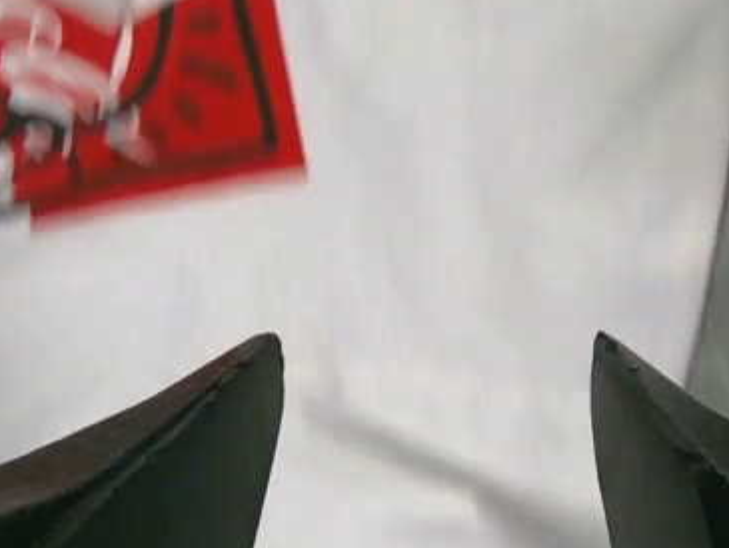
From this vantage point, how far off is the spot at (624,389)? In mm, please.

113 millimetres

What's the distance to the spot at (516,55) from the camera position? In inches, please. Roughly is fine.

11 inches

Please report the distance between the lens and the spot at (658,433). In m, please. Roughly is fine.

0.09 metres

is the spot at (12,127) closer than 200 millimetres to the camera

no

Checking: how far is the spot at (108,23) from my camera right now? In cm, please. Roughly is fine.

33 centimetres

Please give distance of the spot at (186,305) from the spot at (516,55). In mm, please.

169 millimetres

